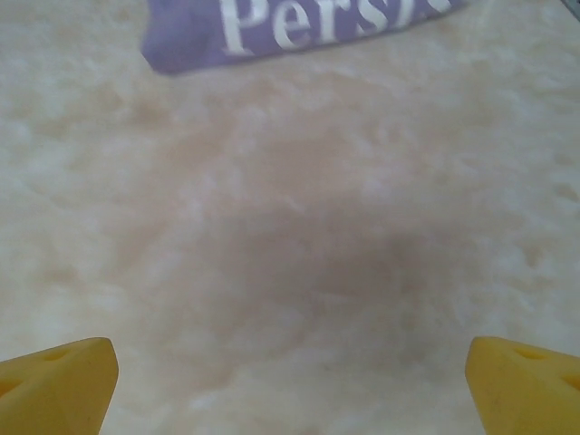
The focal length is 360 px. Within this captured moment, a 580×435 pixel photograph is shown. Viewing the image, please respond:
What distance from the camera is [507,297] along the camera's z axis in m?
0.18

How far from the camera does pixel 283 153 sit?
240 mm

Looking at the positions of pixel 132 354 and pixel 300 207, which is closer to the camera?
pixel 132 354

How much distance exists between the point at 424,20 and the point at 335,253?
0.22 m

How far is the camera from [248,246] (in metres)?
0.21

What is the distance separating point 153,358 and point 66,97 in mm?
232

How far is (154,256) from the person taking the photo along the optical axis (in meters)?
0.21

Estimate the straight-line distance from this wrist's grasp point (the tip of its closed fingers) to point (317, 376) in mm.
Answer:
91

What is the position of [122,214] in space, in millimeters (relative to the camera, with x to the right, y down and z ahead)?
(-109, -5, 230)

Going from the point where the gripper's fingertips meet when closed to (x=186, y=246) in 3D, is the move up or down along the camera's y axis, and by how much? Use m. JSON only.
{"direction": "up", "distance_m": 0.020}

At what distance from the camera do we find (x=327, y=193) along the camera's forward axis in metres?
0.22

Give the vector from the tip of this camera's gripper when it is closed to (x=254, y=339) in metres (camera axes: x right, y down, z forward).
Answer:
(-0.019, 0.026, 0.092)

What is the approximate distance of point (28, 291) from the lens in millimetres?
212

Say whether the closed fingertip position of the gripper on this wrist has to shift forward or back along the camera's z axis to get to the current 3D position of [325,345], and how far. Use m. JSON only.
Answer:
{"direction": "forward", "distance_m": 0.087}

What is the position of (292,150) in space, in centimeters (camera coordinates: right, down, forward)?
(0.1, -4.7, 24.0)

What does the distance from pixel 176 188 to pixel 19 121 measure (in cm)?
16.1

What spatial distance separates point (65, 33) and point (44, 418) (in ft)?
1.25

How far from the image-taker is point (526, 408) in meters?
0.07

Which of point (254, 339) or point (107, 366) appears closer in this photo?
point (107, 366)

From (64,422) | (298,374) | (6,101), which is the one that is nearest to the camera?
(64,422)

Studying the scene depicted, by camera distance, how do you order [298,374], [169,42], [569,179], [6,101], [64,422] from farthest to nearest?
1. [6,101]
2. [169,42]
3. [569,179]
4. [298,374]
5. [64,422]

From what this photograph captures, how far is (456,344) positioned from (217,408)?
12.0 centimetres

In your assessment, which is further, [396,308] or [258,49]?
[258,49]

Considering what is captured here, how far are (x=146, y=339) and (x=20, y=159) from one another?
0.594 ft

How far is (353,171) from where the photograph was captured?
0.23m

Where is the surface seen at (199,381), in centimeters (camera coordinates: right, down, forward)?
(-4.5, 8.0, 17.8)

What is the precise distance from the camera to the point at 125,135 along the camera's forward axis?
0.863ft
